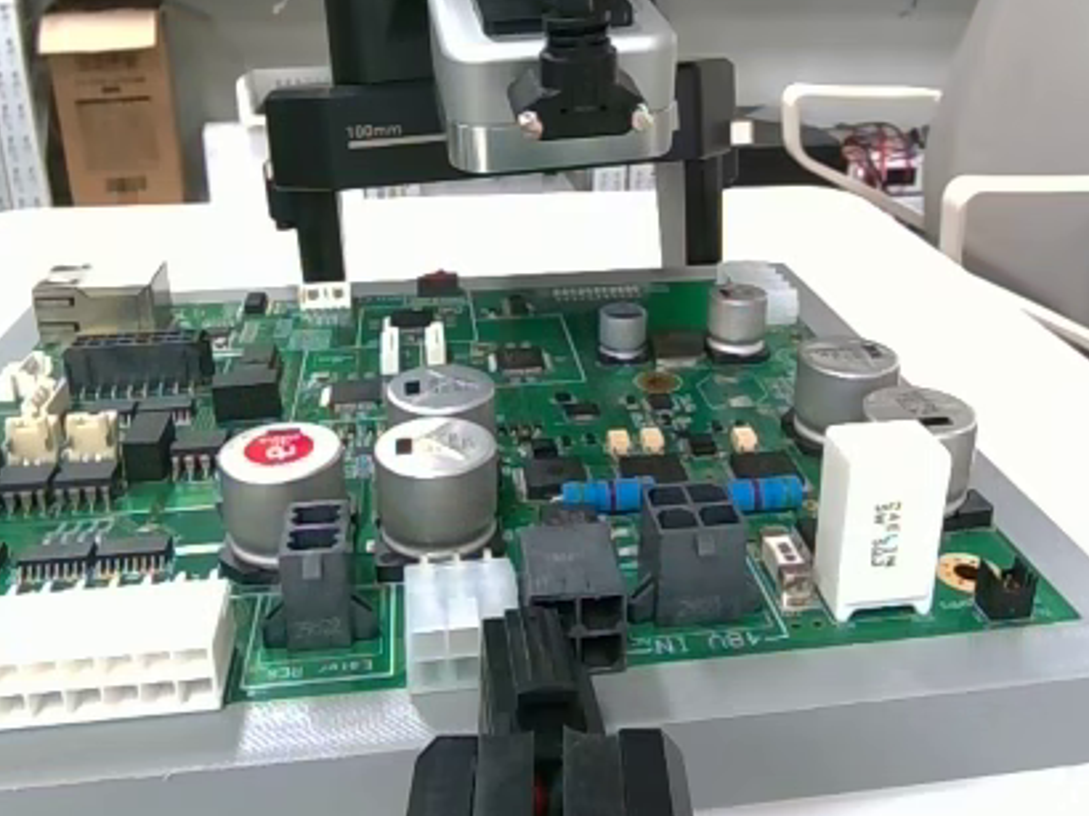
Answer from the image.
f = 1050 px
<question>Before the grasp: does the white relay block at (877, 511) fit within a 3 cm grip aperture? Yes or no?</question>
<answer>yes</answer>
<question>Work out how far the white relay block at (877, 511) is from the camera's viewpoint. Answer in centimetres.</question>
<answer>It's about 15 cm away.</answer>
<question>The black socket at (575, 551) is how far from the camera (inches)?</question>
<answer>I'd estimate 6 in.</answer>
